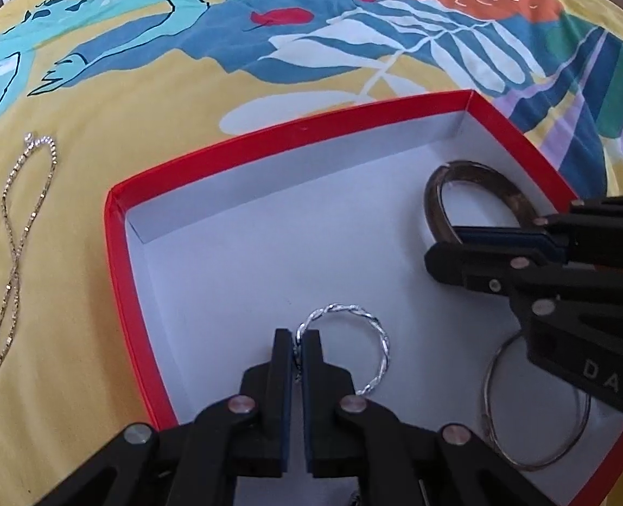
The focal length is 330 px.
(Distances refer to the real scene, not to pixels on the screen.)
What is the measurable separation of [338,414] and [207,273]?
0.083 meters

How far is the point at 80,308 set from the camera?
0.382 ft

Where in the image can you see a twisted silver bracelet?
[375,343]

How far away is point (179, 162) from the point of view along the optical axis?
0.118m

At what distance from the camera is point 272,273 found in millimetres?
136

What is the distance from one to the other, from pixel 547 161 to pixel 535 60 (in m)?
0.262

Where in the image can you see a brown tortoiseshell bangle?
(470, 174)

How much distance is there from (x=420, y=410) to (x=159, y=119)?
0.665 ft

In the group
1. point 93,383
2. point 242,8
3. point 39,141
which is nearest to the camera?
point 93,383

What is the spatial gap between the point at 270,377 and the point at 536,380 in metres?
0.124

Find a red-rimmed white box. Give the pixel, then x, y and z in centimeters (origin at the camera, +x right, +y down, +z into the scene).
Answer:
(128, 299), at (-6.0, 1.5, 9.7)

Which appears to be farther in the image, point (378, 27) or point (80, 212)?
point (378, 27)

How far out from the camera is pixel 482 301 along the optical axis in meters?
0.139

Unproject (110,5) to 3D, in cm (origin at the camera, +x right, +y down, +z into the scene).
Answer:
(-27.4, -34.5, 30.2)

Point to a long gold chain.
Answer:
(12, 277)

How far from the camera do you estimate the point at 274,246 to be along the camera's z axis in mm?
142

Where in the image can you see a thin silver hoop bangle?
(541, 451)

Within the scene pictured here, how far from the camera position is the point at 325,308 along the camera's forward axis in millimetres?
130

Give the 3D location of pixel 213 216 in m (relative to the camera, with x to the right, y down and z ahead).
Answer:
(-0.045, -0.017, 0.146)

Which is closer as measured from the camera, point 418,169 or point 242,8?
point 418,169

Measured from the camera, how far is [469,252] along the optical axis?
0.120 meters

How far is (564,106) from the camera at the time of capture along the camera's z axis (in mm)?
228
